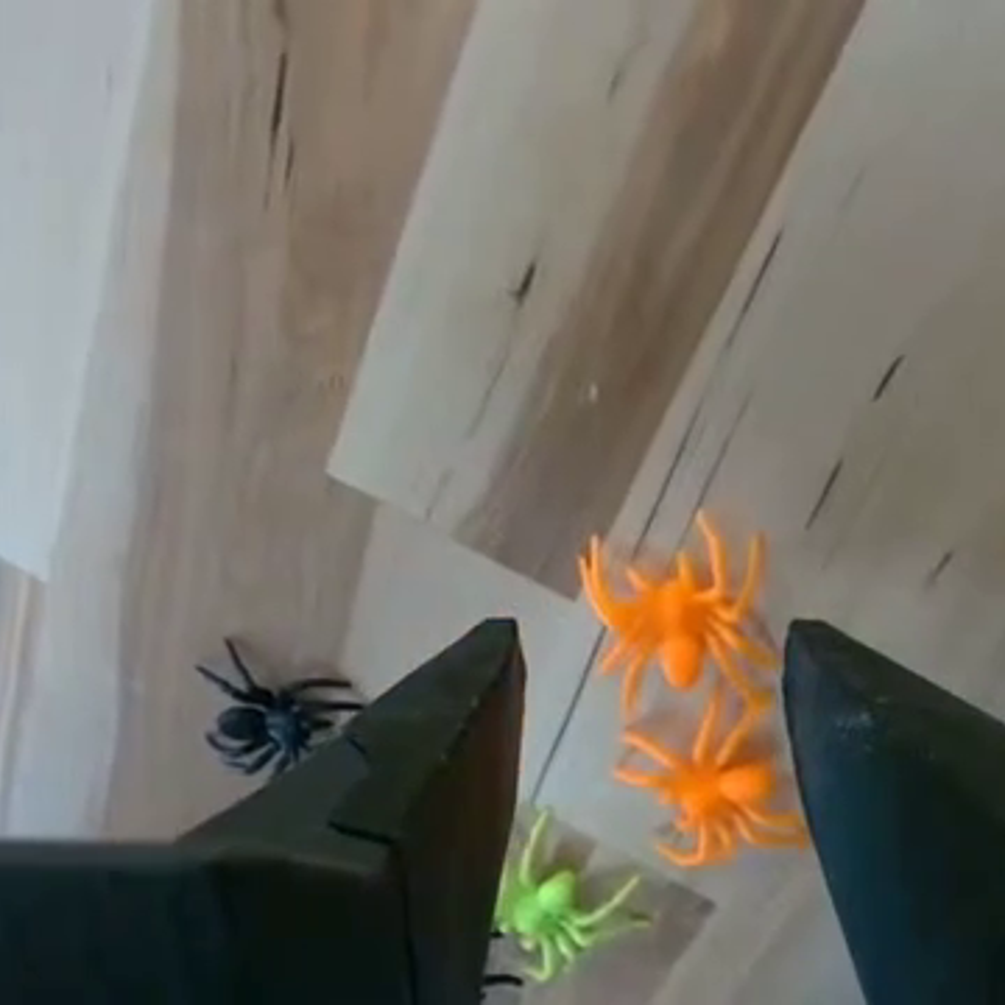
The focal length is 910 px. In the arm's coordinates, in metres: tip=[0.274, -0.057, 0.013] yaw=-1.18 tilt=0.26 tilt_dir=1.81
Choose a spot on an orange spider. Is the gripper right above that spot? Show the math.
Orange spider: pixel (676, 623)
Going straight down, the gripper lands at: (692, 592)
Offset right in the image ≈ -0.002 m
Offset up in the image ≈ -0.006 m
Image right, in the arm's axes = (cos(yaw), sin(yaw)) = (cos(-1.18), sin(-1.18)) = (0.381, -0.925)
Image up, in the arm's axes = (-sin(yaw), cos(yaw)) = (0.925, 0.381)
Move = offset right × image right + offset up × image up = -0.002 × (0.381, -0.925) + (-0.006) × (0.925, 0.381) = (-0.006, 0.000) m
Target = tip + move = (0.274, -0.057) + (-0.006, 0.000) = (0.268, -0.057) m
Length of the move = √((-0.006)² + 0.000²) = 0.006 m
Lined up (within 0.02 m)? 0.006 < 0.02, so yes
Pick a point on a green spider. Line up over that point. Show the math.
Green spider: pixel (554, 931)
Going straight down, the gripper lands at: (692, 592)
Offset right in the image ≈ -0.022 m
Offset up in the image ≈ -0.069 m
Image right, in the arm's axes = (cos(yaw), sin(yaw)) = (cos(-1.18), sin(-1.18)) = (0.381, -0.925)
Image up, in the arm's axes = (-sin(yaw), cos(yaw)) = (0.925, 0.381)
Move = offset right × image right + offset up × image up = -0.022 × (0.381, -0.925) + (-0.069) × (0.925, 0.381) = (-0.072, -0.006) m
Target = tip + move = (0.274, -0.057) + (-0.072, -0.006) = (0.202, -0.063) m
Length of the move = √((-0.072)² + (-0.006)²) = 0.072 m
Lined up before the move (within 0.02 m)? 0.072 ≥ 0.02, so no
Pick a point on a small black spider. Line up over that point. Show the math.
Small black spider: pixel (274, 721)
Going straight down, the gripper lands at: (692, 592)
Offset right in the image ≈ -0.073 m
Offset up in the image ≈ -0.033 m
Image right, in the arm's axes = (cos(yaw), sin(yaw)) = (cos(-1.18), sin(-1.18)) = (0.381, -0.925)
Image up, in the arm's axes = (-sin(yaw), cos(yaw)) = (0.925, 0.381)
Move = offset right × image right + offset up × image up = -0.073 × (0.381, -0.925) + (-0.033) × (0.925, 0.381) = (-0.058, 0.055) m
Target = tip + move = (0.274, -0.057) + (-0.058, 0.055) = (0.216, -0.002) m
Length of the move = √((-0.058)² + 0.055²) = 0.080 m
Lined up before the move (within 0.02 m)? 0.080 ≥ 0.02, so no
